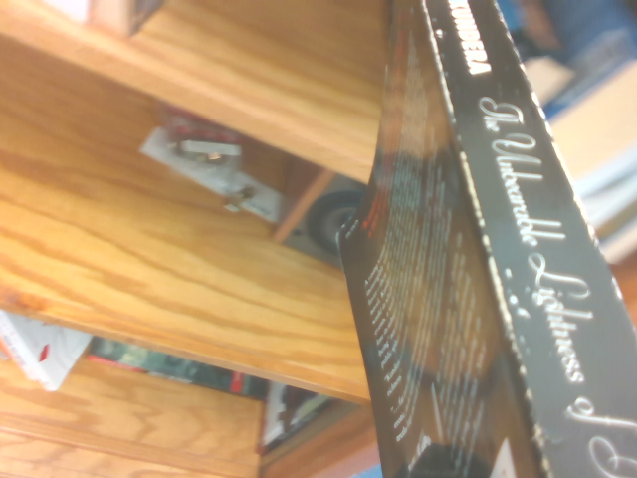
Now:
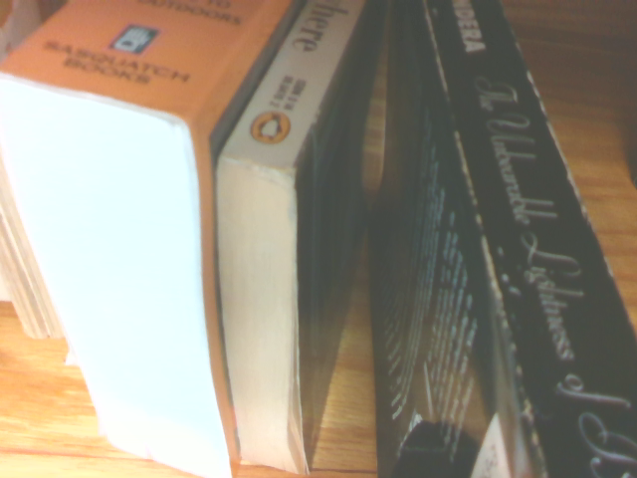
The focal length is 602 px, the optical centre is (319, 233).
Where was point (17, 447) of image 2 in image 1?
out of view
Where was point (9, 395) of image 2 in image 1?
out of view
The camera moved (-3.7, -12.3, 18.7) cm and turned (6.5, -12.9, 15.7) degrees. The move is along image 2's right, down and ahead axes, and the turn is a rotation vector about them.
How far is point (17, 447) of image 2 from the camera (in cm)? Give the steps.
Match in image 1: out of view, so can't triangulate
Depth ≈ 21.7 cm
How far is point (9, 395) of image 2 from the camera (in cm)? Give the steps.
Match in image 1: out of view, so can't triangulate
Depth ≈ 23.0 cm
